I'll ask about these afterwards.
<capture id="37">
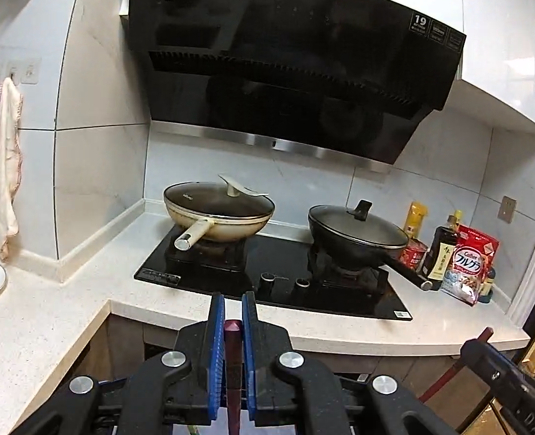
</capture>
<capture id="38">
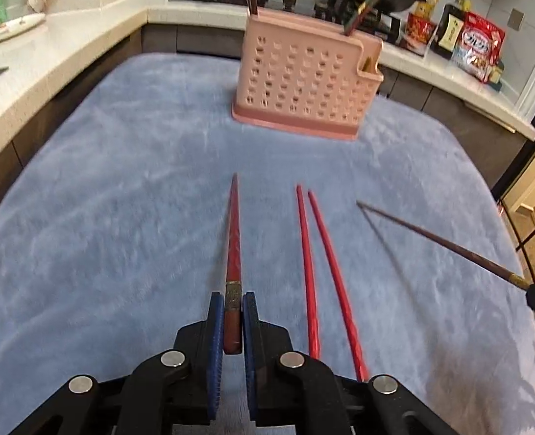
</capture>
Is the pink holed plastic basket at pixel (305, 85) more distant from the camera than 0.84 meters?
no
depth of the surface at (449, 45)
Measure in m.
0.843
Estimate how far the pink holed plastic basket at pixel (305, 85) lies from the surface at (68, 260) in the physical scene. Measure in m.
0.324
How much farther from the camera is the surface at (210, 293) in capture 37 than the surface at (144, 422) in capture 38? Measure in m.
0.661
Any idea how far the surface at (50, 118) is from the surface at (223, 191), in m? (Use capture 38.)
0.313
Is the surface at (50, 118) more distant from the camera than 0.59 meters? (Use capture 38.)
no
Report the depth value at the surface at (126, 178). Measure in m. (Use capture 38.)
0.284
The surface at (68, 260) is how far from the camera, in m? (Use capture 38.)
0.214
